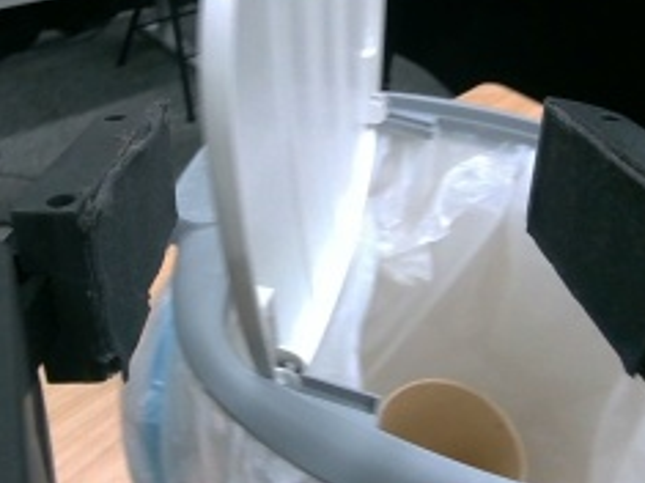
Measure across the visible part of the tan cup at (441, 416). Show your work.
Physical size ≈ 6.8 cm
Endpoints: (387, 396), (520, 446)
Size in the image = √((520 - 387)² + (446 - 396)²) = 142 px
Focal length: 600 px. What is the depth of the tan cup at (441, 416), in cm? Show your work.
Depth = focal length · physical size / size in the image = 600 · 6.8 / 142 = 28.7 cm
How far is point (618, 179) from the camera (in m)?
0.085
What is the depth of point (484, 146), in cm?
28.0
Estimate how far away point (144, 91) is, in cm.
199.3
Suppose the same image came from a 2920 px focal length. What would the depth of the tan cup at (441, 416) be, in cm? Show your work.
Depth = focal length · physical size / size in the image = 2920 · 6.8 / 142 = 139.8 cm
